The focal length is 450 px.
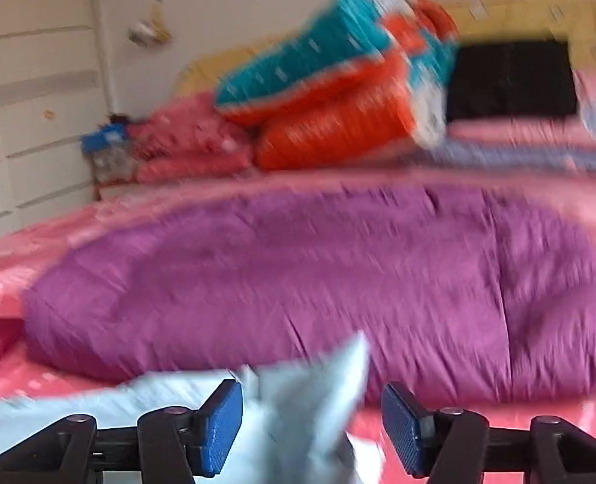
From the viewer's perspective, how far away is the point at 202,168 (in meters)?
1.570

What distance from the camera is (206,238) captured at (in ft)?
1.456

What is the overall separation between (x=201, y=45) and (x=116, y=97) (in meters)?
0.836

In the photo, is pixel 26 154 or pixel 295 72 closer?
pixel 295 72

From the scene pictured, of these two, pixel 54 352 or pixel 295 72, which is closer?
pixel 54 352

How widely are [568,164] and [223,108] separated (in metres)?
1.050

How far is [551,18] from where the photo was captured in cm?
118.6

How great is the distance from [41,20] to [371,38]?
2.296 m

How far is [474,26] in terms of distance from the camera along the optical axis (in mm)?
1340

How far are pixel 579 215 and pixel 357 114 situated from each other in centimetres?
63.9

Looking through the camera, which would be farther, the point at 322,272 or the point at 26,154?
the point at 26,154

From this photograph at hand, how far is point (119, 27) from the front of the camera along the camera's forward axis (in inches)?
96.85

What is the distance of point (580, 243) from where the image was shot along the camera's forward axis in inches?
13.21

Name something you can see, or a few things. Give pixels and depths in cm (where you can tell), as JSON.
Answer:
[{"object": "pale blue cloth garment", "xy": [313, 413]}, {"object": "purple quilted puffer jacket", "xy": [337, 287], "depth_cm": 31.7}]

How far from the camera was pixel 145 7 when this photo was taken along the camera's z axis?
2.286 meters

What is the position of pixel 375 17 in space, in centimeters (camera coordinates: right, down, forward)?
(18.9, -57.1, 102.6)

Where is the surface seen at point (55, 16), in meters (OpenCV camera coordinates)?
(-1.523, -1.458, 2.273)

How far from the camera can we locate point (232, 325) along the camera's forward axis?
0.313 meters
